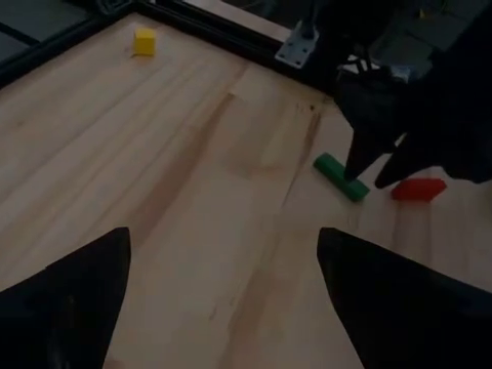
If the red block near (418, 189) is struck on the side facing away from the green cube near (328, 165), which way does it get knocked from the camera's view, right or left?
=> left
Would the green cube near (328, 165) be cut away before the middle if you cropped the photo bit by bit from its right side?
=> yes
Would the centre of the photo get closer to the red block near (418, 189) if the red block near (418, 189) were nudged slightly rightward?
=> no
